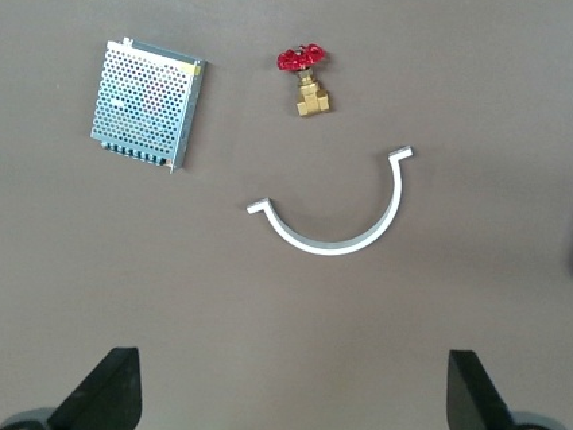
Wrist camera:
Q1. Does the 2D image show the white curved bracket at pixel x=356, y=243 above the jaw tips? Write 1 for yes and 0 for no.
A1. 1.

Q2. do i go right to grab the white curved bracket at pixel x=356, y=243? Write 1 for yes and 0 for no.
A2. 1

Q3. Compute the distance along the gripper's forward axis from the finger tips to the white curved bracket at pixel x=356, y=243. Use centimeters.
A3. 44 centimeters.

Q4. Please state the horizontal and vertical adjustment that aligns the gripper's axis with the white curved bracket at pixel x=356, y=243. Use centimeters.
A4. 4 centimeters to the right, 5 centimeters down.

